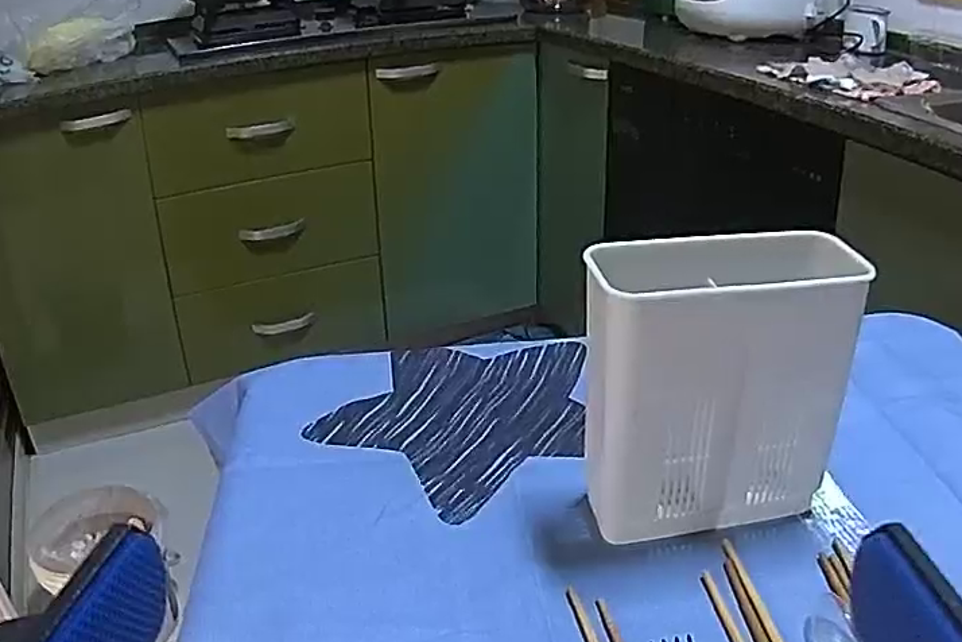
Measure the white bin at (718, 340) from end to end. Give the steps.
Real size ~ 16.3 cm
Edges: (728, 237), (730, 527)
Size in pixels = sqrt((730 - 728)**2 + (527 - 237)**2) = 290 px
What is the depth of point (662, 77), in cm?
142.3
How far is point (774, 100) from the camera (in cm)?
117.6
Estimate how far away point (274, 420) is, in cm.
56.1
